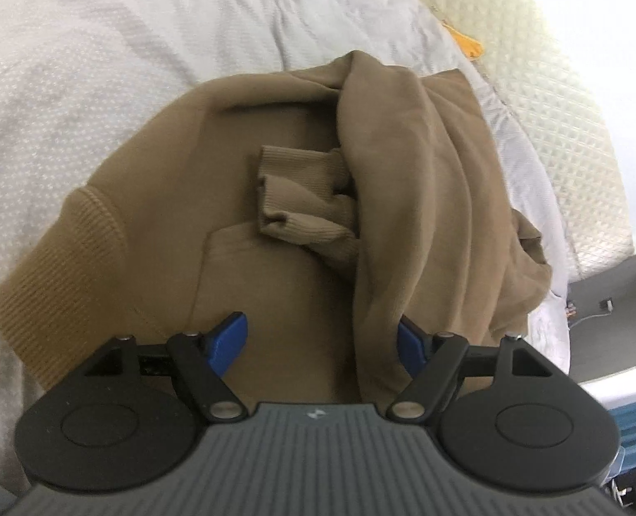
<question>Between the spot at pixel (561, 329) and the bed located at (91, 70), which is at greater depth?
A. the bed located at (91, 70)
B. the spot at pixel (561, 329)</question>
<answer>B</answer>
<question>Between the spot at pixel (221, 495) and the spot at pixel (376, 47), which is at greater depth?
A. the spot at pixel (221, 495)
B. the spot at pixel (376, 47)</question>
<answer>B</answer>
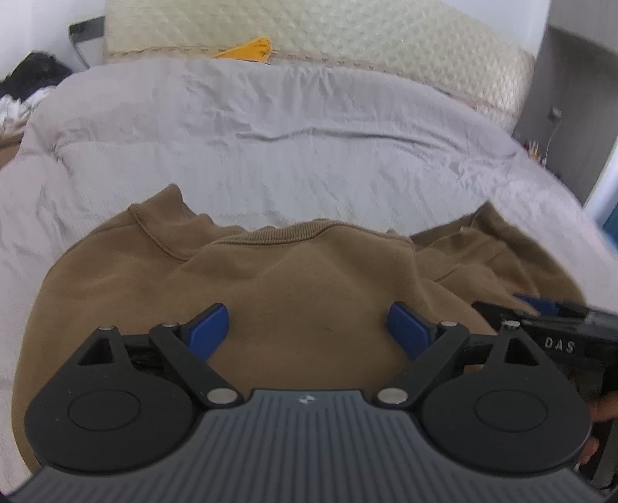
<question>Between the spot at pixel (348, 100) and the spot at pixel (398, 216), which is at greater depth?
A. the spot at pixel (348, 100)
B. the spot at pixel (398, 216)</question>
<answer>A</answer>
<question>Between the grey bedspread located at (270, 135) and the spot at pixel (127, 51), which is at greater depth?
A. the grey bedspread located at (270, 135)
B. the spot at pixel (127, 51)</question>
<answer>B</answer>
